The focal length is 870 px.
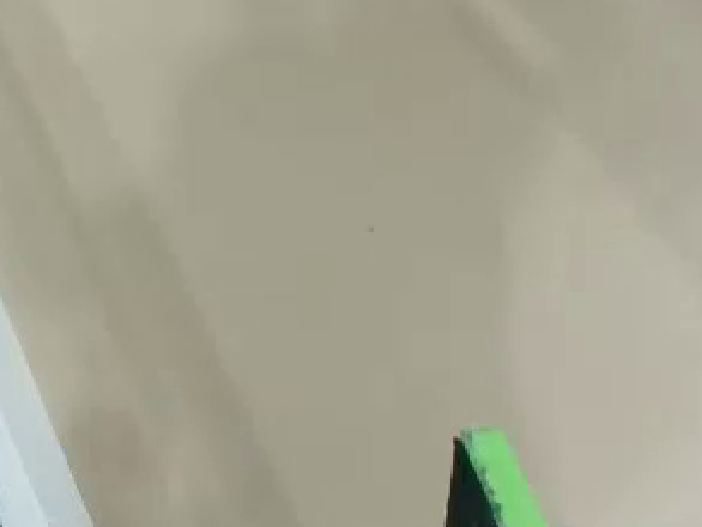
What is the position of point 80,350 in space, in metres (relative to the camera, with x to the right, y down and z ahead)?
(-0.082, 0.028, 0.256)

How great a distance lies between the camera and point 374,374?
0.848ft

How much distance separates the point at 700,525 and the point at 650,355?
0.059 metres

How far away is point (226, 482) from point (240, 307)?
0.175 feet

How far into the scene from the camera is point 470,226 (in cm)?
26.4

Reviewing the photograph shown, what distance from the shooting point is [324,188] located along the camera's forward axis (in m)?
0.263

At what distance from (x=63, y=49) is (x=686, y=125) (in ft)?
0.677

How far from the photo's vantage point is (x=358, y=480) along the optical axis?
0.255m

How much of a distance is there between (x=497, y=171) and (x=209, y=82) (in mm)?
94

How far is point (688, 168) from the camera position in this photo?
26.8 centimetres

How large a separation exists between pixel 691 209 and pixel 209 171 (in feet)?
0.507

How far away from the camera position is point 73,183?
0.261 meters

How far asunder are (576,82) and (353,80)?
0.072 metres

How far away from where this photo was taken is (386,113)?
26.6cm

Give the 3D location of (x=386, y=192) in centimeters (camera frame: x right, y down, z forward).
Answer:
(1.1, -2.1, 26.4)

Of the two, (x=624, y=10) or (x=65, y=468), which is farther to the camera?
(x=624, y=10)

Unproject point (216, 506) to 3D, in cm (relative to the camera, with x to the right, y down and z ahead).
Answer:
(-3.9, 7.4, 25.3)

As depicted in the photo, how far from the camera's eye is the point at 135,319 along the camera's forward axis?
25.7 centimetres

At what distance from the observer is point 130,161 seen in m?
0.262
